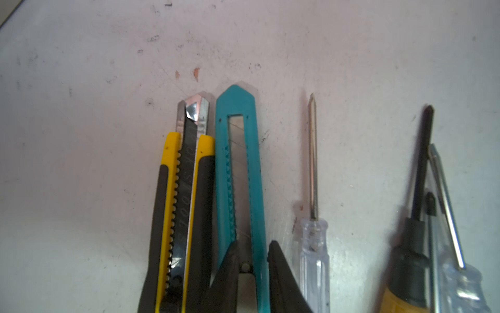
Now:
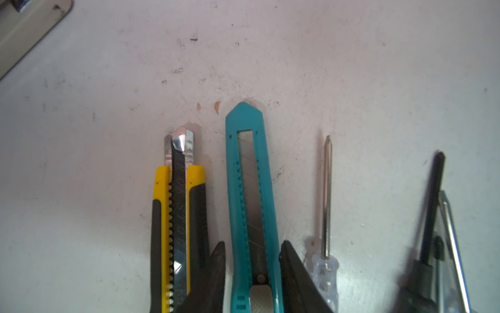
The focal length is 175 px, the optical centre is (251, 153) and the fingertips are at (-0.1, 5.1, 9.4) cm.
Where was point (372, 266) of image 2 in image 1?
[363, 228]
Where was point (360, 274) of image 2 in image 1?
[351, 236]
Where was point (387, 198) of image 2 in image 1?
[376, 157]
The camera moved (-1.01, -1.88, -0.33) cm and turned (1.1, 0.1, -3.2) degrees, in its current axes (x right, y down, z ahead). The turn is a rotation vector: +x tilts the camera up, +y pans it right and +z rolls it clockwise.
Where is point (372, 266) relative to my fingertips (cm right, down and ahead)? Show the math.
Same point in image 1: (363, 228)
Lens distortion: small
With the camera's turn undone = (363, 228) rotated by (-1.1, -0.1, 3.2) degrees = (359, 238)
Parallax in y = 238 − 266 = -28 px
Pixels from centre = 238 − 153 = 85 px
Depth = (focal length × move down − pixels from centre × move ahead) ÷ parallax = (175 × (-1.88) − 85 × (-0.33)) ÷ (-28) = (-329 − (-28.05)) ÷ (-28) = -300.95 ÷ (-28) = 10.7 cm
Right of the camera ≈ 7.4 cm
Down from the camera ≈ 6.4 cm
Offset = (right, down, depth) − fingertips = (7.4, 6.4, 10.7) − (-0.1, 5.1, 9.4) = (7.5, 1.3, 1.3) cm
Would the fingertips close on that exact spot? no
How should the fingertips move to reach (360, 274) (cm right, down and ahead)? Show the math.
Same point in image 1: (351, 236)
Lens distortion: small
With the camera's turn undone = (351, 236) rotated by (-1.1, -0.1, 3.2) degrees = (347, 246)
Parallax in y = 246 − 274 = -28 px
Pixels from centre = 246 − 153 = 93 px
Depth = (focal length × move down − pixels from centre × move ahead) ÷ parallax = (175 × (-1.88) − 93 × (-0.33)) ÷ (-28) = (-329 − (-30.69)) ÷ (-28) = -298.31 ÷ (-28) = 10.7 cm
Right of the camera ≈ 6.7 cm
Down from the camera ≈ 6.9 cm
Offset = (right, down, depth) − fingertips = (6.7, 6.9, 10.7) − (-0.1, 5.1, 9.4) = (6.8, 1.8, 1.3) cm
Would the fingertips close on that exact spot? no
